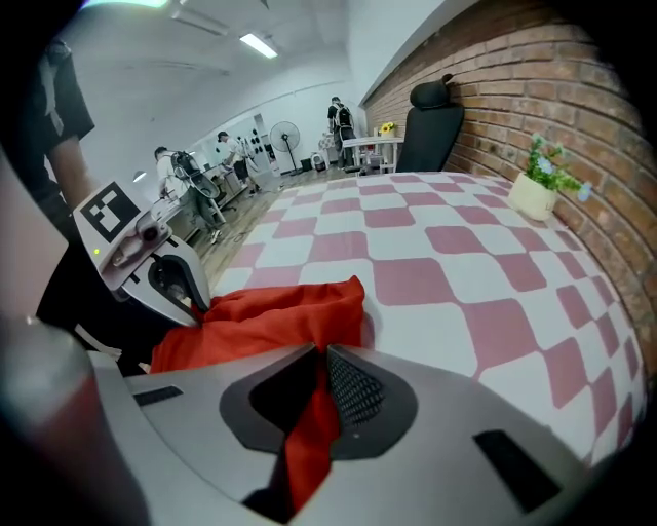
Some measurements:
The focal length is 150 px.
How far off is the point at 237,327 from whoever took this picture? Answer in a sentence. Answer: The camera sees the point at 237,327 at a depth of 13.8 cm.
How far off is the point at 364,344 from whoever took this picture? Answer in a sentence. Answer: The camera sees the point at 364,344 at a depth of 12.7 cm.
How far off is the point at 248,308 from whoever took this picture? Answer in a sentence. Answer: The camera sees the point at 248,308 at a depth of 15.5 cm.
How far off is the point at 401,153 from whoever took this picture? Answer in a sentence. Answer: The camera sees the point at 401,153 at a depth of 81.6 cm.
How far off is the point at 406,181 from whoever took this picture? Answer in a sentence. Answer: The camera sees the point at 406,181 at a depth of 34.9 cm.
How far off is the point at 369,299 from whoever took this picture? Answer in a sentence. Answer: The camera sees the point at 369,299 at a depth of 15.7 cm.
